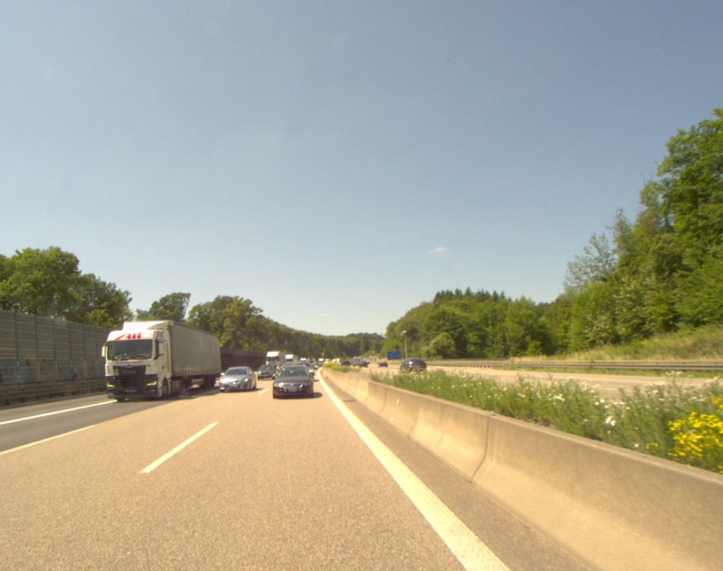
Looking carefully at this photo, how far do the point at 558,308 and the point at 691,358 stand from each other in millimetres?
49956

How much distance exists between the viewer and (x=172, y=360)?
23.5 meters

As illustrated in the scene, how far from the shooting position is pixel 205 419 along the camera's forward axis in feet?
44.6

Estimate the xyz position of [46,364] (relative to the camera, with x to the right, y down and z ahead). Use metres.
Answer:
(-19.08, 4.63, 26.09)

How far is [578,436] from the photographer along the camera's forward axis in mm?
5062

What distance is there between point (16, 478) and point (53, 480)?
2.52 ft

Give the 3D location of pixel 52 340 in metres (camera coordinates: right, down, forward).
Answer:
(-19.33, 3.32, 27.21)

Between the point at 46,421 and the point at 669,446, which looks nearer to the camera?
the point at 669,446

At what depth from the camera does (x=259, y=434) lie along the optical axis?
10527mm

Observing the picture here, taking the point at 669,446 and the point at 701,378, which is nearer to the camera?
the point at 669,446

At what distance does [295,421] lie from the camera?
41.6 ft

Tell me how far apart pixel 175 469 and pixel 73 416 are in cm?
1158

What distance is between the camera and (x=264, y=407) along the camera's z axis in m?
17.2

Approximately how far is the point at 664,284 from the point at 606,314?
5.57 metres

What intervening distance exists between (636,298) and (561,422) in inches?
1711

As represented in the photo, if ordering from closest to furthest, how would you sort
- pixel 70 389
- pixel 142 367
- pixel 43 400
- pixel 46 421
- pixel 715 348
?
1. pixel 46 421
2. pixel 142 367
3. pixel 43 400
4. pixel 70 389
5. pixel 715 348

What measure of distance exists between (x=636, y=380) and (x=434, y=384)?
20.5 metres

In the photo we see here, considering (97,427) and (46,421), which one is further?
(46,421)

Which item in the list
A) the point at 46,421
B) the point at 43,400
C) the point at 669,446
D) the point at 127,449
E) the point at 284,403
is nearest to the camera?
the point at 669,446

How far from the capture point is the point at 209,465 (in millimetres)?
7281

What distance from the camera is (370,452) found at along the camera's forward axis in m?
8.26

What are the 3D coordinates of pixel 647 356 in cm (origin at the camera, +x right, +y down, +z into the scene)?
(1959, 539, 3641)

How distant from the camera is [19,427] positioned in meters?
12.7
